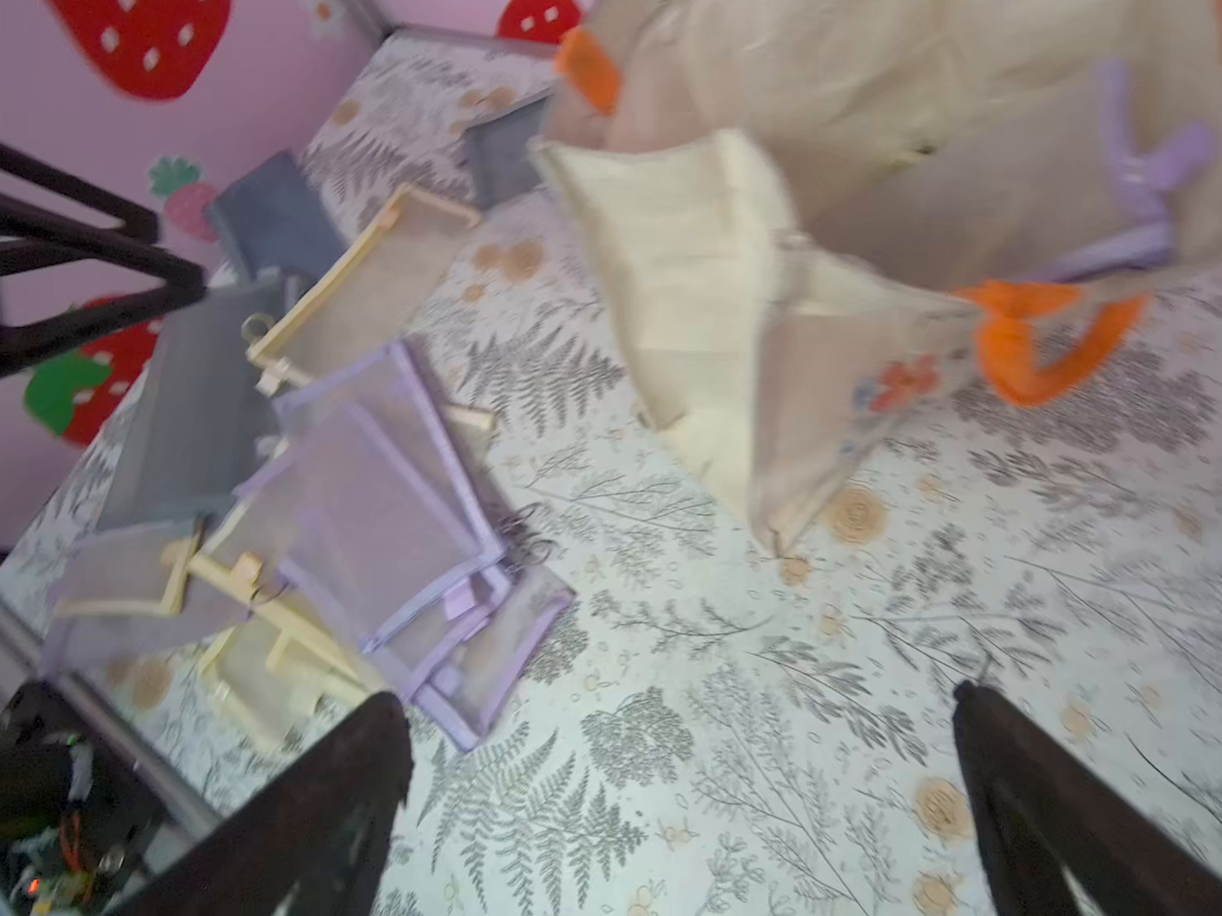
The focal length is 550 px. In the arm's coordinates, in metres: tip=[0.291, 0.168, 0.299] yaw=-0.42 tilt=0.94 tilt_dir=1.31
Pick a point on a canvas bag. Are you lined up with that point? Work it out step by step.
Canvas bag: at (811, 77)
Going straight down, the gripper lands at: (775, 711)
Offset right in the picture ≈ 0.057 m
Offset up in the picture ≈ 0.364 m
Picture right, in the arm's axes = (cos(yaw), sin(yaw)) = (cos(-0.42), sin(-0.42)) = (0.913, -0.408)
Picture up, in the arm's axes = (-sin(yaw), cos(yaw)) = (0.408, 0.913)
Move = offset right · picture right + offset up · picture up = 0.057 · (0.913, -0.408) + 0.364 · (0.408, 0.913) = (0.201, 0.309) m
Target = tip + move = (0.291, 0.168) + (0.201, 0.309) = (0.492, 0.477) m
Distance to move = √(0.201² + 0.309²) = 0.369 m
Lined up (within 0.02 m)? 0.369 ≥ 0.02, so no
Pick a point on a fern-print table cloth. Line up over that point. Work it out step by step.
Fern-print table cloth: at (1190, 550)
Going straight down, the gripper lands at: (775, 711)
Offset right in the picture ≈ 0.253 m
Offset up in the picture ≈ 0.083 m
Picture right, in the arm's axes = (cos(yaw), sin(yaw)) = (cos(-0.42), sin(-0.42)) = (0.913, -0.408)
Picture up, in the arm's axes = (-sin(yaw), cos(yaw)) = (0.408, 0.913)
Move = offset right · picture right + offset up · picture up = 0.253 · (0.913, -0.408) + 0.083 · (0.408, 0.913) = (0.265, -0.027) m
Target = tip + move = (0.291, 0.168) + (0.265, -0.027) = (0.556, 0.141) m
Distance to move = √(0.265² + (-0.027)²) = 0.266 m
Lined up before the move (within 0.02 m)? 0.266 ≥ 0.02, so no
